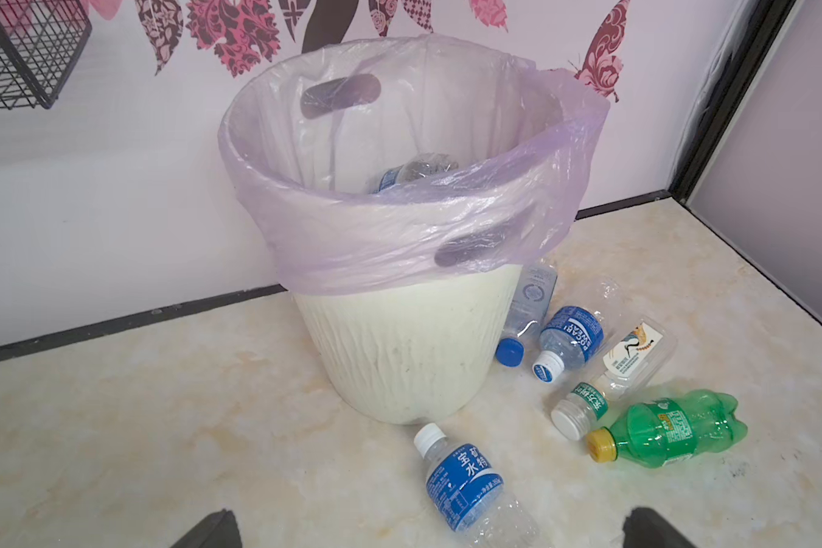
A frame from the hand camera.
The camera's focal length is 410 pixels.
The correct sideways move for the gripper to avoid the yellow-capped green bottle at 665,430 is to the left.
Given the location of the bottle cap at 548,367, the move that brings the yellow-capped green bottle at 665,430 there in camera terms is 10 centimetres left, 5 centimetres up and 6 centimetres forward.
Toward the yellow-capped green bottle at 665,430, the blue-capped bottle at 572,337 needs a camera-frame move of 7 centimetres right, 8 centimetres down and 7 centimetres back.
